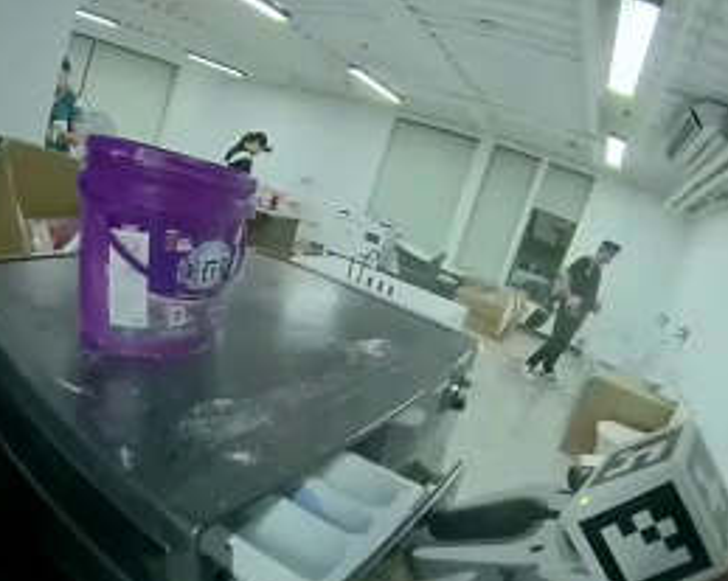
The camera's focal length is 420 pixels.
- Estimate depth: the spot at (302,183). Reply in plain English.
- I'd estimate 6.22 metres.
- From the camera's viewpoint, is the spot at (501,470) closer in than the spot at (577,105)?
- Yes.
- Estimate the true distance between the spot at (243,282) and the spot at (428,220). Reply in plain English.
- Looks like 5.06 metres.
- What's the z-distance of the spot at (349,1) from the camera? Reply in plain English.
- The camera is 3.94 metres from the spot at (349,1).
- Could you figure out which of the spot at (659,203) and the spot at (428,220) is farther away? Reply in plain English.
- The spot at (428,220) is farther.
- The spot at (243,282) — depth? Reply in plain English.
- Estimated at 0.73 metres.
